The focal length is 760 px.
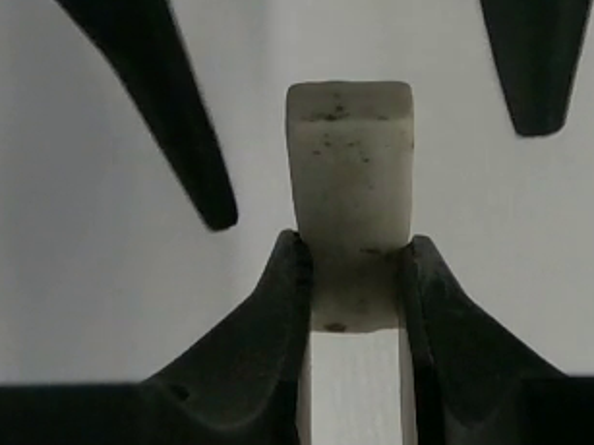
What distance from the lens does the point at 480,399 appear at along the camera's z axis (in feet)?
0.236

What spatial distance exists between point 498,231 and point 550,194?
0.035 metres

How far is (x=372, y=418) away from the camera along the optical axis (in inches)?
13.62

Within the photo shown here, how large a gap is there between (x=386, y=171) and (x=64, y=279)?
236 mm

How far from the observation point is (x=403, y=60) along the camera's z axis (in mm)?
365

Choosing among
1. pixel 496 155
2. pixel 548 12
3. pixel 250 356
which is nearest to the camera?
pixel 250 356

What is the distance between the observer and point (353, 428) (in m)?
0.344

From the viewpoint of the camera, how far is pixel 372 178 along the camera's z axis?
124 millimetres

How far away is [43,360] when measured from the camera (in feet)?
1.064

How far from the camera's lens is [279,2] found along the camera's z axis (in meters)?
0.357

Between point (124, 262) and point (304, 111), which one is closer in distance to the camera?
point (304, 111)

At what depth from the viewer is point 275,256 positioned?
5.34 inches

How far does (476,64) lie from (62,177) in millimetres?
202

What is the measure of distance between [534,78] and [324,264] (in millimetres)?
49

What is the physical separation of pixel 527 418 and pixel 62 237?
12.21 inches

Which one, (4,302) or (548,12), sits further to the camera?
(4,302)

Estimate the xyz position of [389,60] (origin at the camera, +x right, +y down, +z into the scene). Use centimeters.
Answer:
(4.5, -7.9, 36.4)

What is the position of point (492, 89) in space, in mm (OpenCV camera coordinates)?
(98, -67, 372)

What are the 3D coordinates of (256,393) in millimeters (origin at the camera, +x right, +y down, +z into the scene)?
(-4, 17, 79)

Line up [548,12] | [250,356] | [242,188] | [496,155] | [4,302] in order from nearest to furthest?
[250,356]
[548,12]
[4,302]
[242,188]
[496,155]

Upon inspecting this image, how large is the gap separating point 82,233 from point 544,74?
248mm

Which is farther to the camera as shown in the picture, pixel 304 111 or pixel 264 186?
pixel 264 186

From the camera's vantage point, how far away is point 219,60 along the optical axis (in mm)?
349
